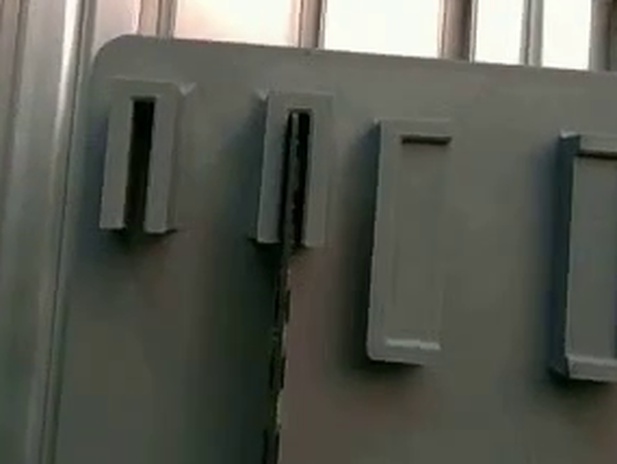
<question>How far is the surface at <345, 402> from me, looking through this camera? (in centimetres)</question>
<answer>22.0 centimetres</answer>
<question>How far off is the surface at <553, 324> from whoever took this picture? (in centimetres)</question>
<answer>22.3 centimetres</answer>
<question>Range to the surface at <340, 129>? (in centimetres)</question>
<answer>21.6 centimetres</answer>
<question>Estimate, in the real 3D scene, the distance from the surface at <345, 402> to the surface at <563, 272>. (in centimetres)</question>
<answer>6.1 centimetres</answer>
